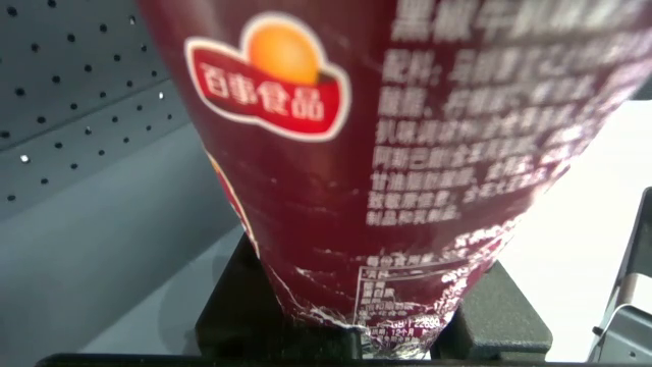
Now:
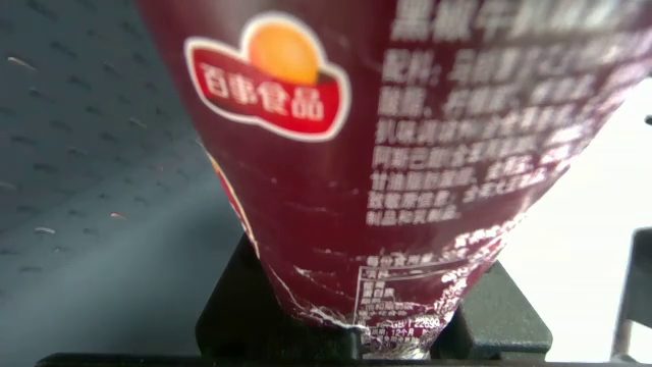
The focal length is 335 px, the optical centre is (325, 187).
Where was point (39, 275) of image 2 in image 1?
[57, 188]
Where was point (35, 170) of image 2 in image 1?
[51, 82]
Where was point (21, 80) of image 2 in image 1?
out of view
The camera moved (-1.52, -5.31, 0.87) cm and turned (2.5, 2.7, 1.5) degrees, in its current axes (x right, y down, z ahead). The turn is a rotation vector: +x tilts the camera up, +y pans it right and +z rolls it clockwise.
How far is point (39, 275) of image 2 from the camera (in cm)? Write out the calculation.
Match in image 1: (57, 188)
Lens distortion: small
Corrected for the turn = (57, 188) rotated by (-2.5, -2.7, -1.5) degrees = (30, 210)
Parallax in y = 210 - 275 = -65 px
Pixels from centre = 210 - 187 = 23 px
Depth = (focal length × move down - pixels from centre × move ahead) / parallax = (335 × (-5.31) - 23 × 0.87) / (-65) = (-1778.85 - 20.01) / (-65) = -1798.86 / (-65) = 27.7 cm
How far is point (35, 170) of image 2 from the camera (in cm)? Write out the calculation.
Match in image 1: (51, 82)
Lens distortion: small
Corrected for the turn = (51, 82) rotated by (-2.5, -2.7, -1.5) degrees = (25, 101)
Parallax in y = 101 - 170 = -69 px
Pixels from centre = 101 - 187 = -86 px
Depth = (focal length × move down - pixels from centre × move ahead) / parallax = (335 × (-5.31) - (-86) × 0.87) / (-69) = (-1778.85 - (-74.82)) / (-69) = -1704.03 / (-69) = 24.7 cm
